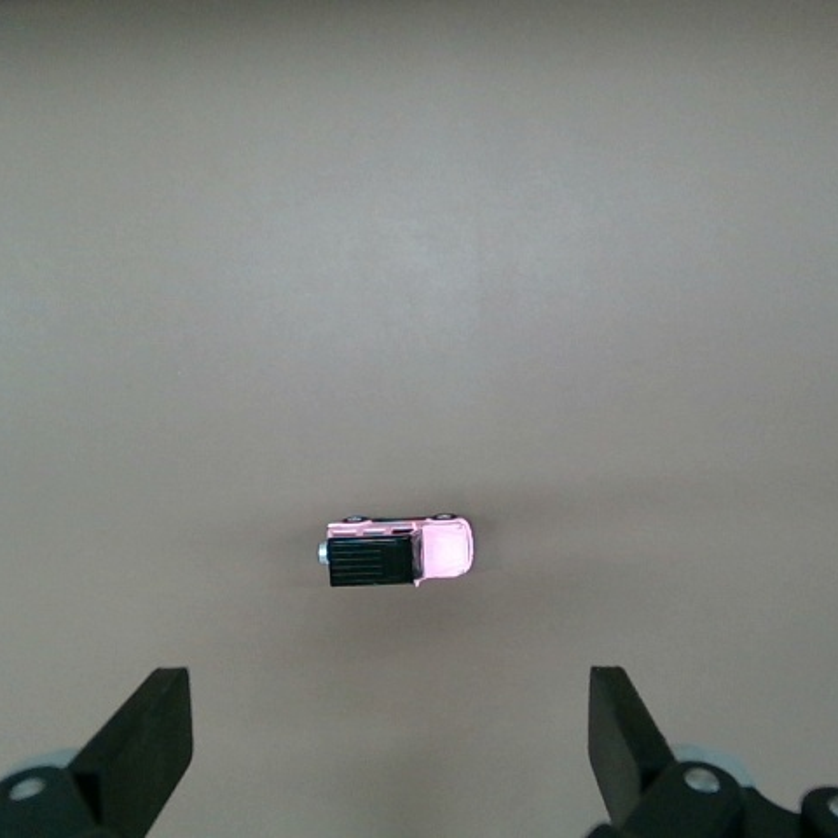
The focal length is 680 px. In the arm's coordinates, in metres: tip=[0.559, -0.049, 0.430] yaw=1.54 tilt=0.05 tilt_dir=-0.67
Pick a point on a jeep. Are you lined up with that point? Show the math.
Jeep: at (393, 552)
Where the gripper would land: (438, 433)
Offset right in the image ≈ -0.038 m
Offset up in the image ≈ -0.091 m
Image right, in the arm's axes = (cos(yaw), sin(yaw)) = (cos(1.54), sin(1.54)) = (0.031, 1.000)
Image up, in the arm's axes = (-sin(yaw), cos(yaw)) = (-1.000, 0.031)
Move = offset right × image right + offset up × image up = -0.038 × (0.031, 1.000) + (-0.091) × (-1.000, 0.031) = (0.090, -0.041) m
Target = tip + move = (0.559, -0.049) + (0.090, -0.041) = (0.649, -0.090) m
Length of the move = √(0.090² + (-0.041)²) = 0.099 m
Lined up (within 0.02 m)? 0.099 ≥ 0.02, so no
